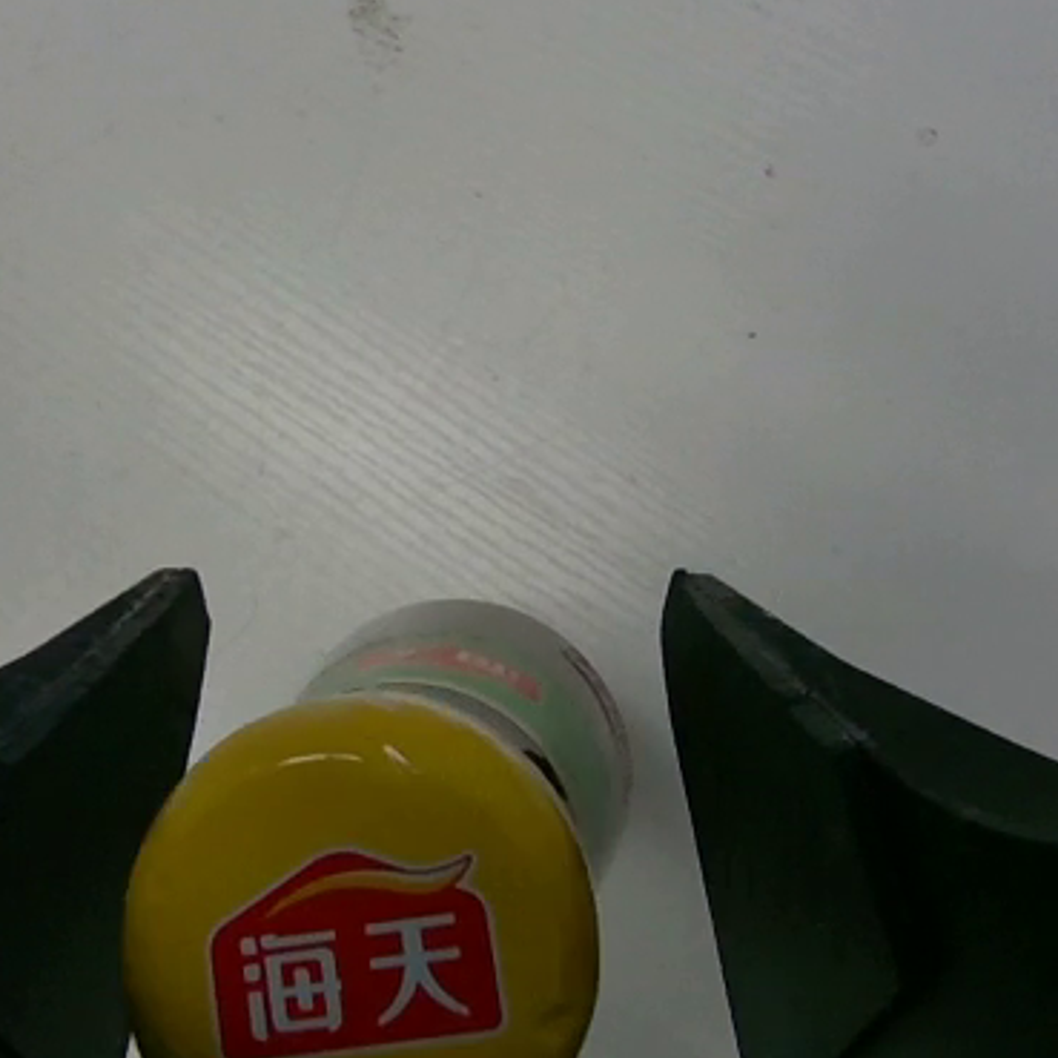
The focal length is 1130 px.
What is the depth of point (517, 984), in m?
0.07
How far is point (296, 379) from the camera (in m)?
0.27
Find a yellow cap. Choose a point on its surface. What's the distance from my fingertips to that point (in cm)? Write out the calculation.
Where the fingertips would meet: at (429, 595), depth ≈ 14.9 cm
Yellow cap: at (365, 921), depth ≈ 7.3 cm
Ahead = object depth - fingertip depth = 7.3 - 14.9 = -7.6 cm
Right of the fingertips ≈ -0.4 cm
Down from the fingertips ≈ 1.1 cm
Straight-line distance = sqrt(ahead^2 + right^2 + down^2) = sqrt((-7.6)^2 + (-0.4)^2 + 1.1^2) = 7.7 cm
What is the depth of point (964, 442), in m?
0.26
